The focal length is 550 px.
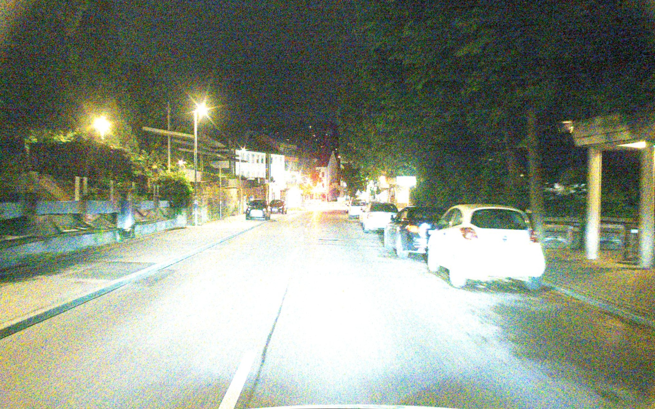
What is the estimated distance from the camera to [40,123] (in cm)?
2835

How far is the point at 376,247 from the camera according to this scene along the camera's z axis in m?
18.6

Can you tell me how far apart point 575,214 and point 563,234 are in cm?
90

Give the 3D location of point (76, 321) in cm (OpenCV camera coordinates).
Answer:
(-343, 154, 737)

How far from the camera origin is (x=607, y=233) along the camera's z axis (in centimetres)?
1600

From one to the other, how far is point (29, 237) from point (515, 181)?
15459 mm

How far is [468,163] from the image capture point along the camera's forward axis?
2628cm

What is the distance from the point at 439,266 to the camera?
12519 mm

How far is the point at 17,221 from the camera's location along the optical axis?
1207cm

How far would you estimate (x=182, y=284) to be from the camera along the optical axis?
10.5 meters

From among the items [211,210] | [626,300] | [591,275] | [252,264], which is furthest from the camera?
[211,210]

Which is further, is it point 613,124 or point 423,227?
point 423,227

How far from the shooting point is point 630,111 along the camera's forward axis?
36.8 feet

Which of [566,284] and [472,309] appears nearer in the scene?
[472,309]

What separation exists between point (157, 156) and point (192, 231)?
52239 mm

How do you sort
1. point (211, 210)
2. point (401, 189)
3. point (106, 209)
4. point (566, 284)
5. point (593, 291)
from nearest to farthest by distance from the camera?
point (593, 291)
point (566, 284)
point (106, 209)
point (211, 210)
point (401, 189)

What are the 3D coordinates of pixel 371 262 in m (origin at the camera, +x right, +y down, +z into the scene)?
(0.98, 1.50, 14.15)

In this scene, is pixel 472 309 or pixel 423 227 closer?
pixel 472 309

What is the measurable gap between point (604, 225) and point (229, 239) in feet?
44.7

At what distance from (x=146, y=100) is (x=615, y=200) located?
2707 inches

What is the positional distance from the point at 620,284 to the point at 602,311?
205cm

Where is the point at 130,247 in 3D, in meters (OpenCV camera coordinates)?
(-6.34, 1.39, 17.23)

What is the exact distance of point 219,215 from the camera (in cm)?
4096
